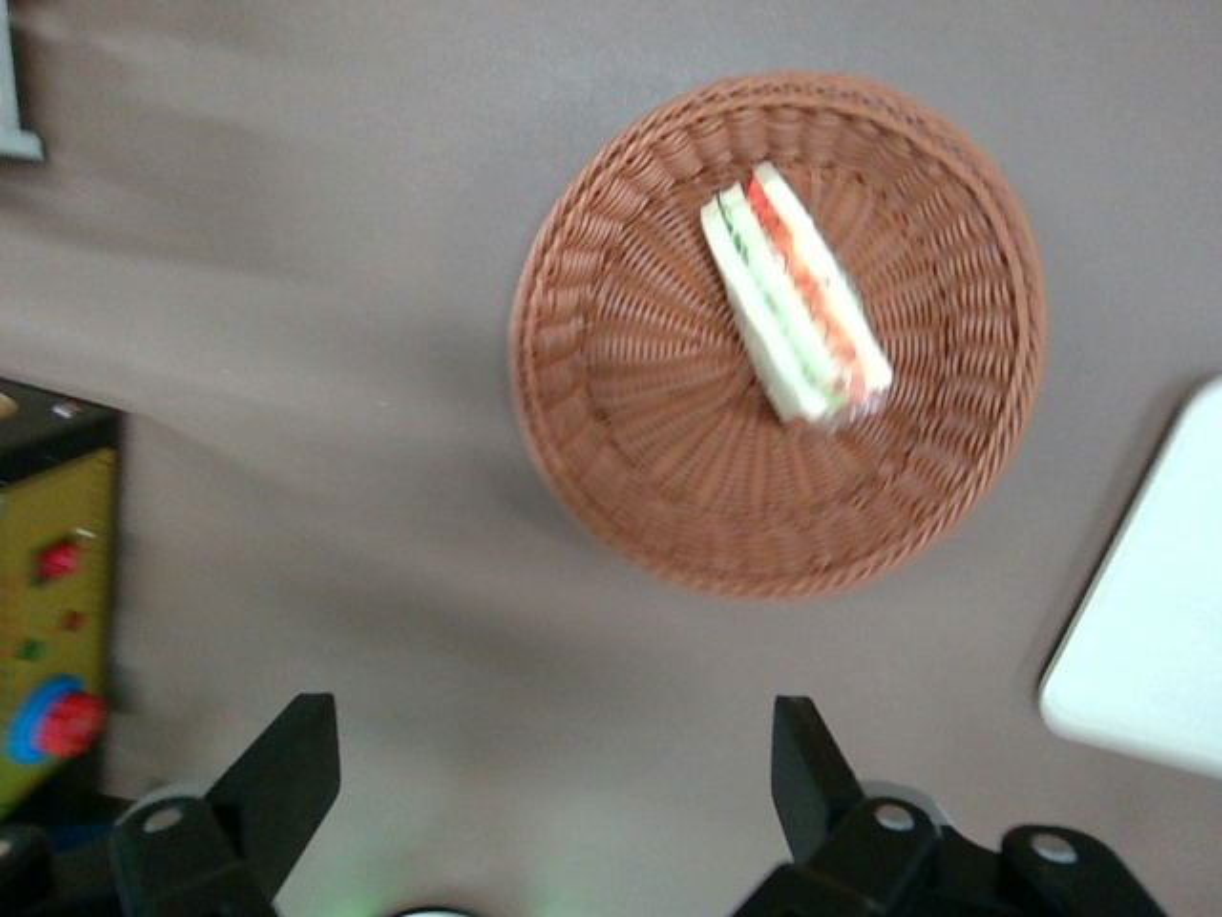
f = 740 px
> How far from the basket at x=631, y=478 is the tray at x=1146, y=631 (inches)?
14.7 in
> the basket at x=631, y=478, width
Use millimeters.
290 mm
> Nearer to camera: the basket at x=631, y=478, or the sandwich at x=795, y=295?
the sandwich
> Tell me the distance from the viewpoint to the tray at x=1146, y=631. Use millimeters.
507 mm
